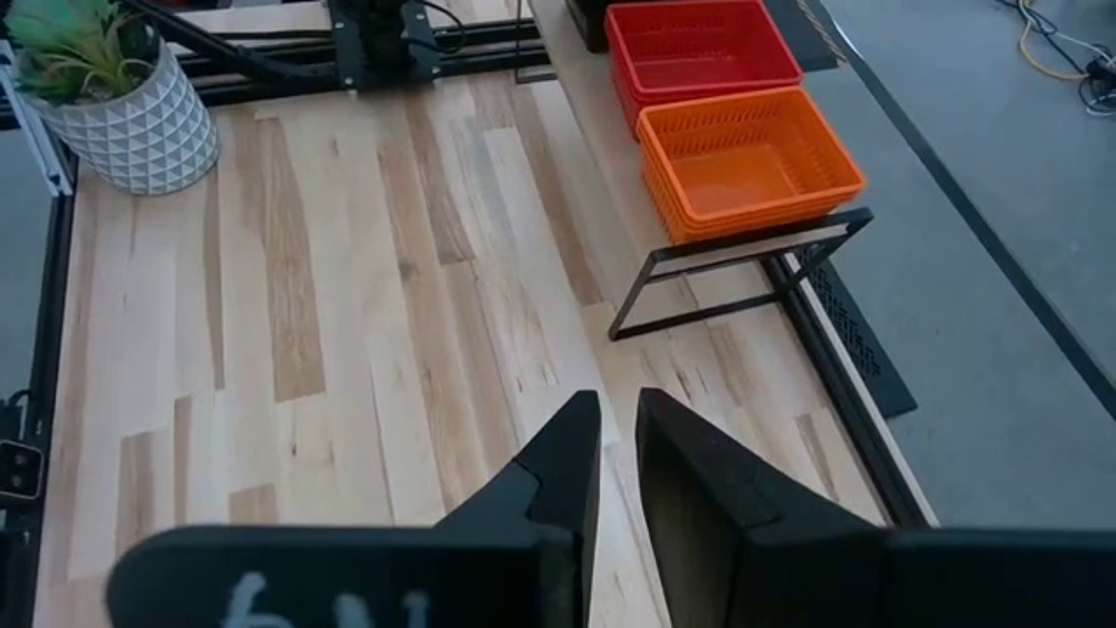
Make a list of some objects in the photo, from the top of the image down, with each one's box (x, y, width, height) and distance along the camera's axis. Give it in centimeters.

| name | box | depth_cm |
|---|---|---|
| potted green plant | [5, 0, 215, 194] | 52.1 |
| red plastic basket | [607, 0, 195, 105] | 55.9 |
| orange plastic basket | [636, 87, 229, 155] | 50.4 |

